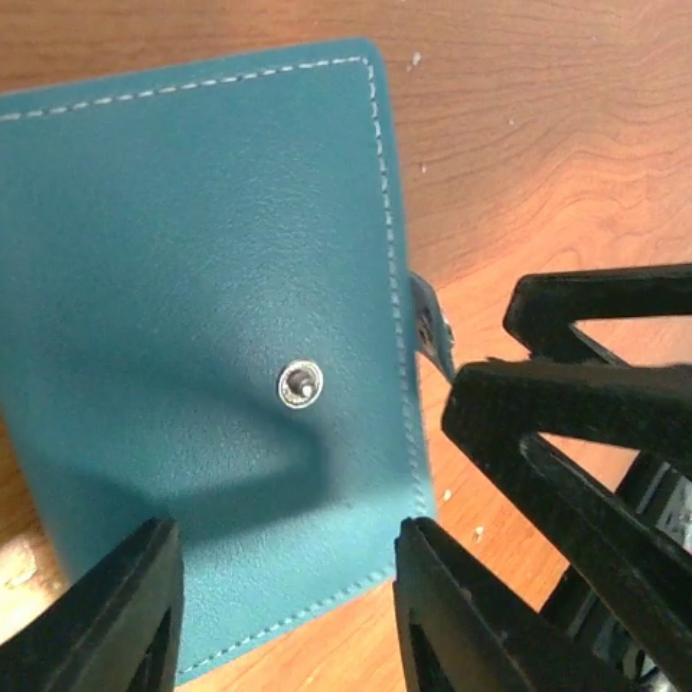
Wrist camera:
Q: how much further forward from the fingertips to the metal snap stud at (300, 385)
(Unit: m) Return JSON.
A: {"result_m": 0.016}
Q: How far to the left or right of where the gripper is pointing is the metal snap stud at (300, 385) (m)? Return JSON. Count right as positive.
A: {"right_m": 0.002}
